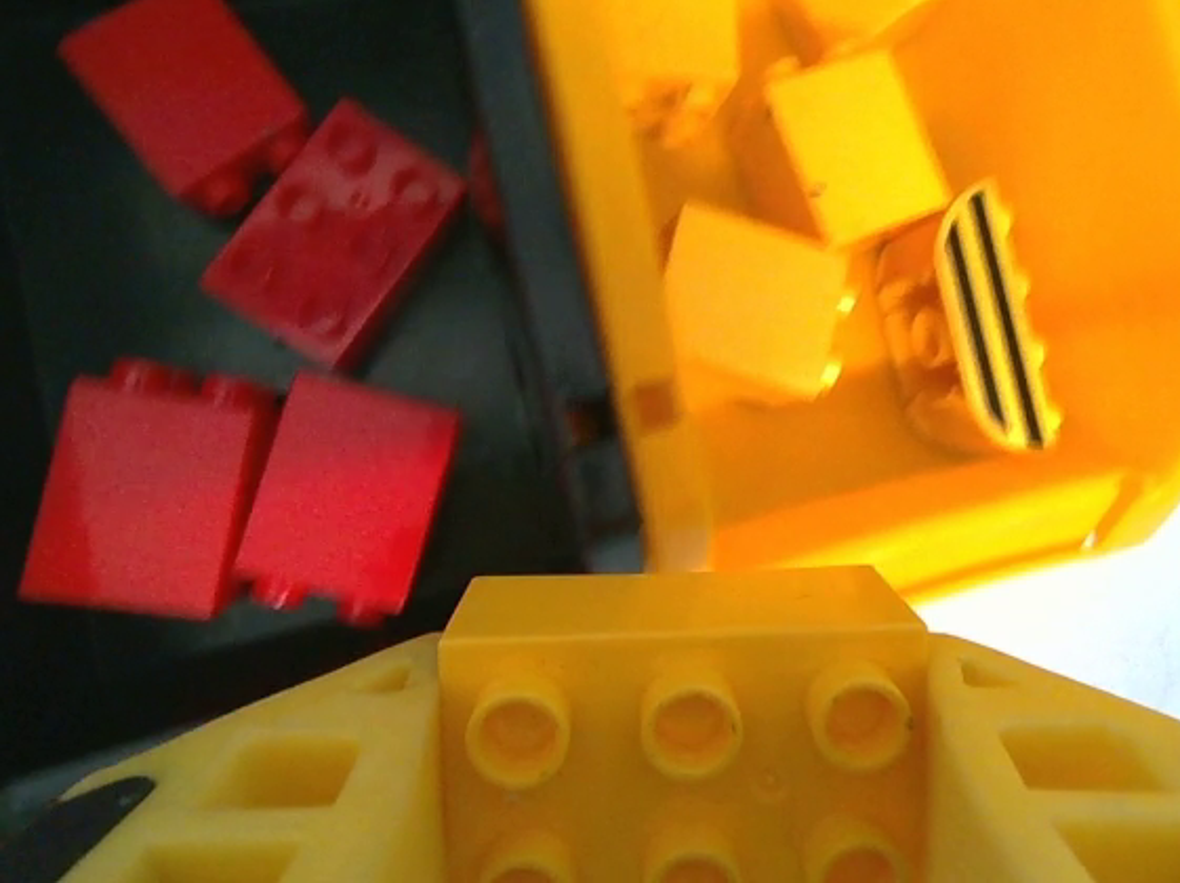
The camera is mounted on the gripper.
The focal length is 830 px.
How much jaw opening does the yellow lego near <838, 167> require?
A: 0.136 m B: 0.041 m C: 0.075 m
B
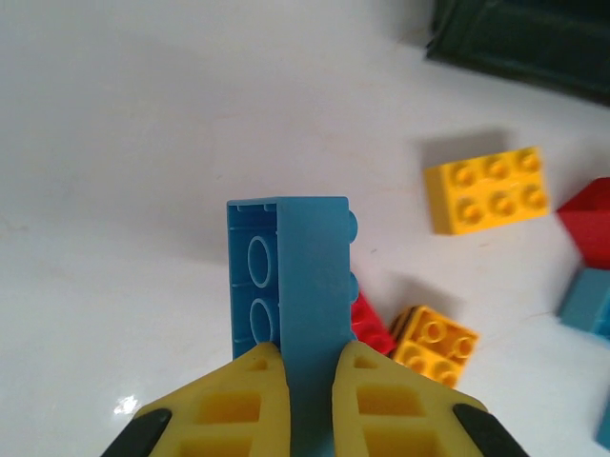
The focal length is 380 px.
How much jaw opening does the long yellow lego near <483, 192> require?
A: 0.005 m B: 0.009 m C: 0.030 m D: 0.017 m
C
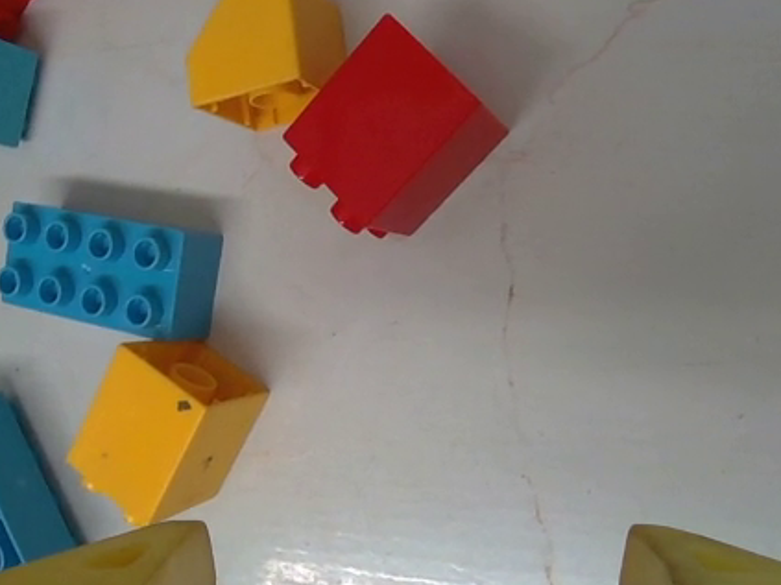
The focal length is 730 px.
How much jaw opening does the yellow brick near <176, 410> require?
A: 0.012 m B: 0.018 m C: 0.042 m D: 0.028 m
C
